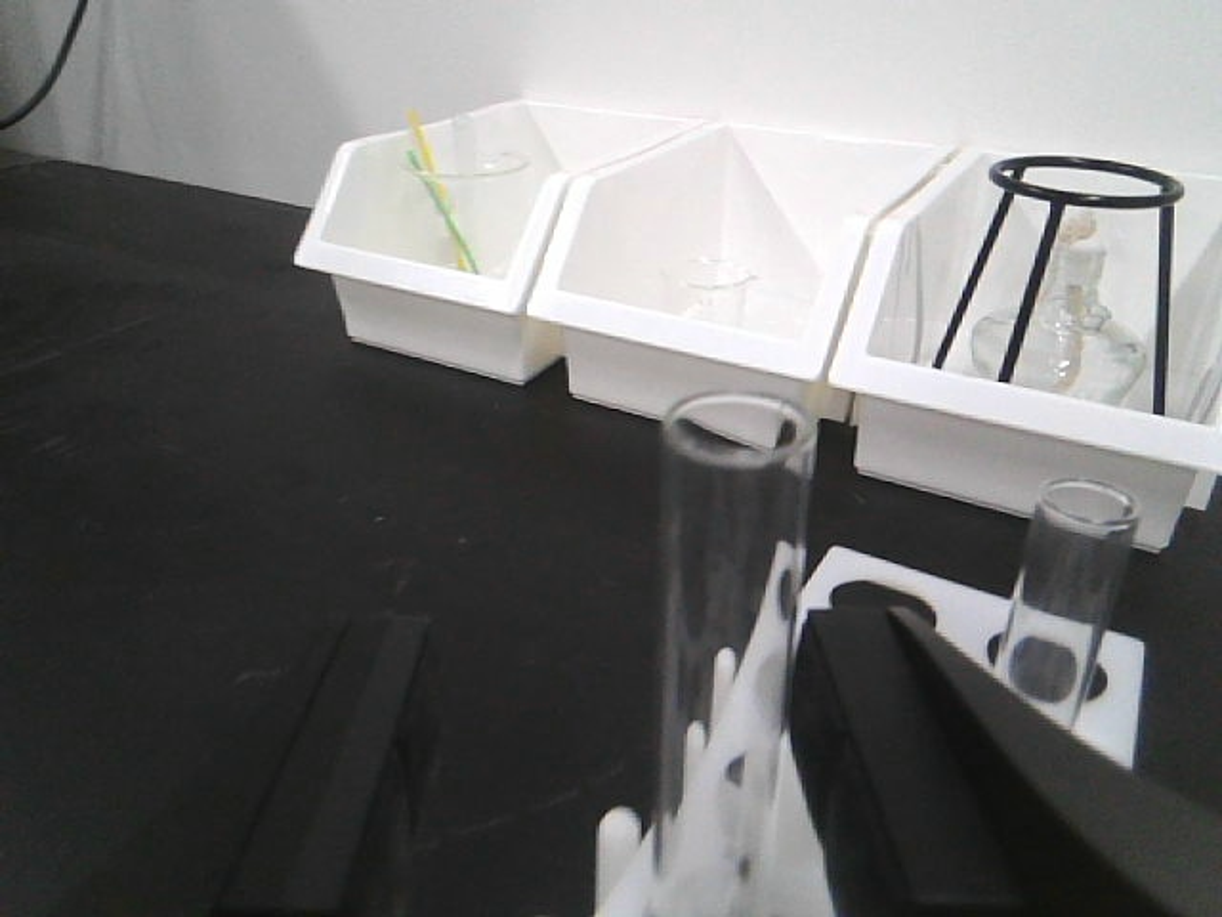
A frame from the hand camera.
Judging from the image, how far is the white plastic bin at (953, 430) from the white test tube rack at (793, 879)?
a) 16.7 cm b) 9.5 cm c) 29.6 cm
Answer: c
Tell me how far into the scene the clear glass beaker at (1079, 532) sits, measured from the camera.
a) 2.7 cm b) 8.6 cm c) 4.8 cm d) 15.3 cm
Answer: d
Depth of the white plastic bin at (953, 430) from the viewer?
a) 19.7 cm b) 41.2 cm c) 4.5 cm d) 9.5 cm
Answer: b
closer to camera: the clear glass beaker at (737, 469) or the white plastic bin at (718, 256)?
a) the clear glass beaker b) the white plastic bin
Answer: a
